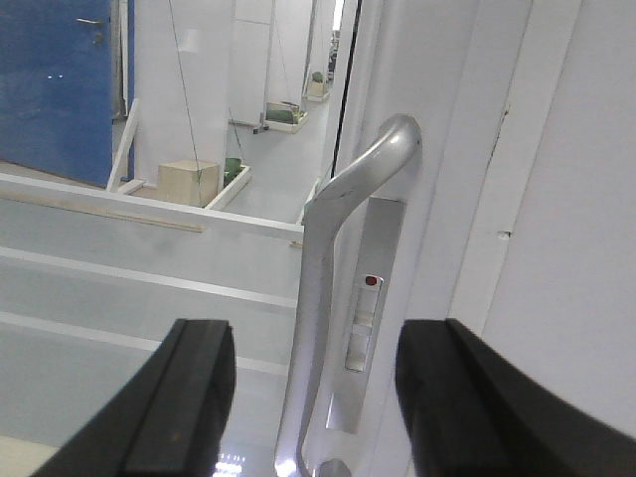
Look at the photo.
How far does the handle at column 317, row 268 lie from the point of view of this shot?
Roughly 12.9in.
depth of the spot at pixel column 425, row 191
Roughly 13.8in.
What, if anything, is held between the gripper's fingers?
Nothing appears to be held.
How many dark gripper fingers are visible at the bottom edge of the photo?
Two dark gripper fingers are visible at the bottom edge.
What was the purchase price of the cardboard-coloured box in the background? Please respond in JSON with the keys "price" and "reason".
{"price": null, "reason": "The purchase price of the box cannot be determined from the photo."}
